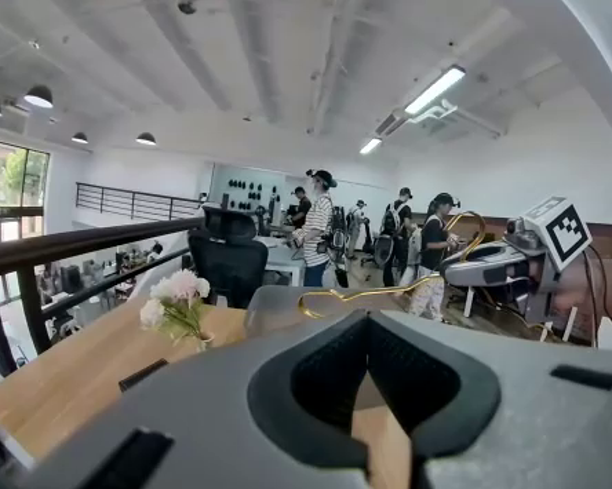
Input: Distance of point (x=235, y=305) relative to point (x=303, y=88), in meters?
Output: 4.21
Input: Distance of point (x=203, y=97) relative to point (x=473, y=188), in meters?
Output: 6.56
Input: Distance of point (x=370, y=197) relative to point (x=195, y=50), in meters?
Output: 5.18
Input: How far into the scene is point (x=203, y=97), counting from the camera, in meters?
Output: 4.51
Input: Point (x=303, y=88) vs point (x=235, y=305): is the first one nearer the camera? (Y/N)
Output: N
